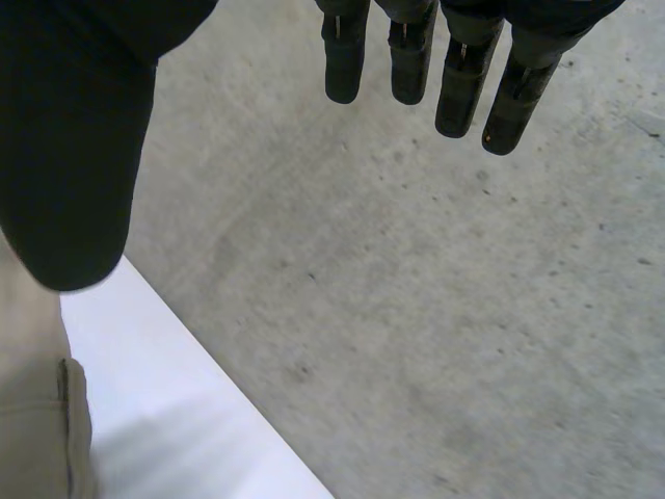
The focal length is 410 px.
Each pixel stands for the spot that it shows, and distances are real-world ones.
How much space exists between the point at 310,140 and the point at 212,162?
0.460 feet

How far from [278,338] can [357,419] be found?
13.8 centimetres

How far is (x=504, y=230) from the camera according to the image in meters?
0.483

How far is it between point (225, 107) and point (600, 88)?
0.473 meters

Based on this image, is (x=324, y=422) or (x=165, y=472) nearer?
(x=165, y=472)

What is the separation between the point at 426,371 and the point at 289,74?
42.5 cm

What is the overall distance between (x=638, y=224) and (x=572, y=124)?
13.6 cm

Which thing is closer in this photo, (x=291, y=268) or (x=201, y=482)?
(x=201, y=482)

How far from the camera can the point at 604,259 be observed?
1.503 feet

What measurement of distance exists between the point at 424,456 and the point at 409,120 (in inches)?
16.06

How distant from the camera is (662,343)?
438mm

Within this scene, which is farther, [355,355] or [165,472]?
[355,355]

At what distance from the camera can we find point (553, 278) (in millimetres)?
467

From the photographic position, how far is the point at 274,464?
44.9cm

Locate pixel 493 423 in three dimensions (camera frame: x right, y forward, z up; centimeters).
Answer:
(18.7, 46.3, -20.2)

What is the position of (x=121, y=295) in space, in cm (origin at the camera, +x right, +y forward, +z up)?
(-24.8, 48.6, -5.9)

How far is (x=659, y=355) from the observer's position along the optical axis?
1.435 ft

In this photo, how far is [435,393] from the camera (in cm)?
47.9

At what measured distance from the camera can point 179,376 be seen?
448 mm

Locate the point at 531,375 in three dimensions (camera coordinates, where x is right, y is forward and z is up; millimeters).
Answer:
(230, 461, -147)

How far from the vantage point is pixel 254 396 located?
51.9 cm
